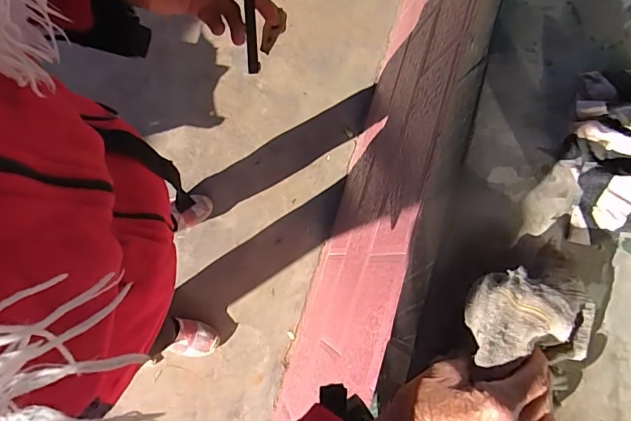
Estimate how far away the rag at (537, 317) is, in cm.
34.7
